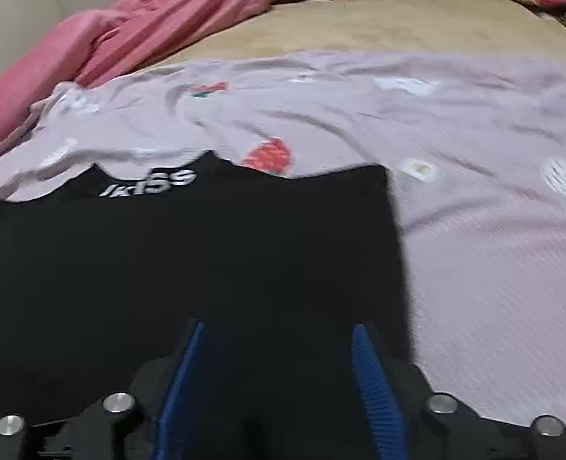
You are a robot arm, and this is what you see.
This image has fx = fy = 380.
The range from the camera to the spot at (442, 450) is 62 millimetres.
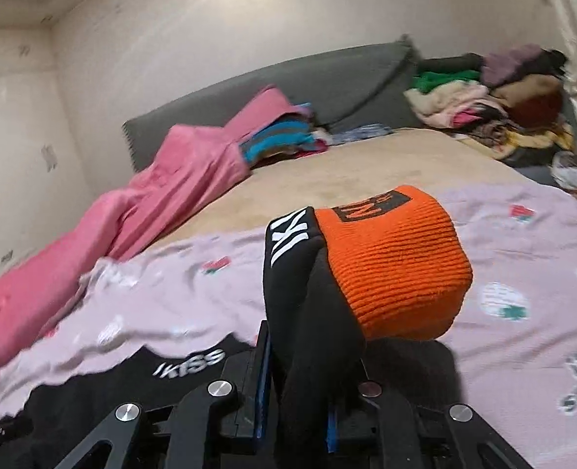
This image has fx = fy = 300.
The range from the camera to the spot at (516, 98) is 1098 millimetres.
